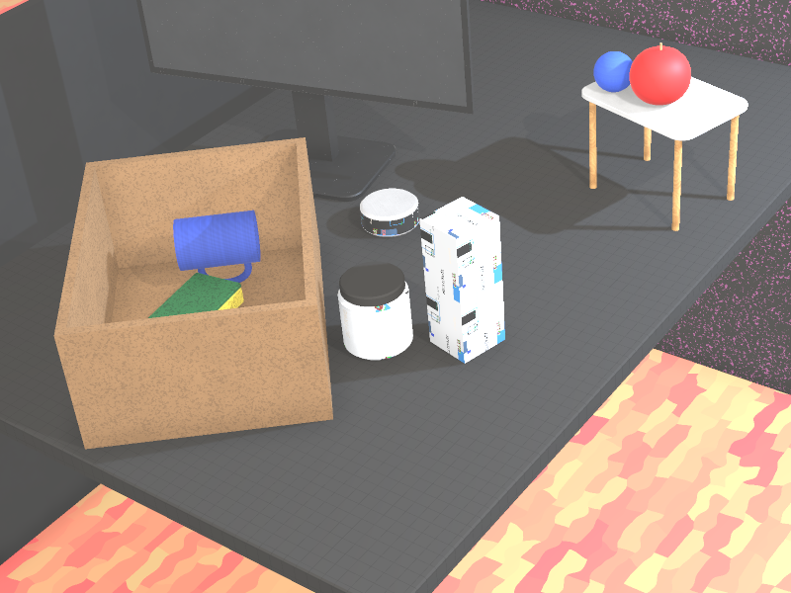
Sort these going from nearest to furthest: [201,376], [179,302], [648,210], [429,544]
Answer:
1. [429,544]
2. [201,376]
3. [179,302]
4. [648,210]

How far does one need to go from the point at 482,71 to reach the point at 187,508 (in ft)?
3.636

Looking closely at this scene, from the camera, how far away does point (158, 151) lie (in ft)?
8.416

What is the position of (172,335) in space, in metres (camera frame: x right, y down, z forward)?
(-0.255, 0.045, 1.643)

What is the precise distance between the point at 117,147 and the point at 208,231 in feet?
2.082

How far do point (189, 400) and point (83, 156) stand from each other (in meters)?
0.854

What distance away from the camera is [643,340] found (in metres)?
1.809

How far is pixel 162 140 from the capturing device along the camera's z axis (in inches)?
101.00

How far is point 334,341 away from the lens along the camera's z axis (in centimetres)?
186.2

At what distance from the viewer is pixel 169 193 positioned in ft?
6.496

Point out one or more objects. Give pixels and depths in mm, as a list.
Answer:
- ball (613, 71): 1985 mm
- mug (218, 242): 1911 mm

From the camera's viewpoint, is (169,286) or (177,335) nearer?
(177,335)

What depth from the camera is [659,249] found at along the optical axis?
1.972 meters

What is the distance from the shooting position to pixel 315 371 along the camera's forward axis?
1.689 m

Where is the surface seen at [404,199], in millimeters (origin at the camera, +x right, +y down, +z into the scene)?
(14, -140, 2069)

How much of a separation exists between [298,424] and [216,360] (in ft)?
0.448

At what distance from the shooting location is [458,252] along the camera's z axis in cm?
170.5

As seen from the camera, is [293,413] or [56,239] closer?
[293,413]
